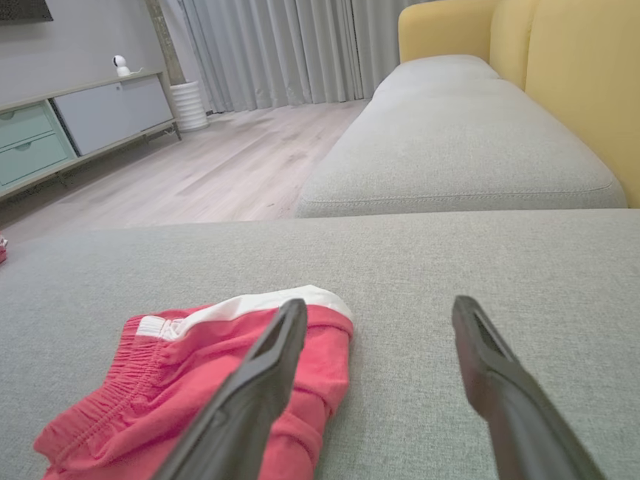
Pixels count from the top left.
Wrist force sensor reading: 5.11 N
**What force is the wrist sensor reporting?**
The wrist sensor is reporting a force of 5.11 N.

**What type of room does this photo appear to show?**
A living room

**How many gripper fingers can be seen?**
Two gripper fingers can be seen.

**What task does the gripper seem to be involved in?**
It seems to be handling or folding a piece of red clothing.

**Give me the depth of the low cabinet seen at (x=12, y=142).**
~199.1 centimetres

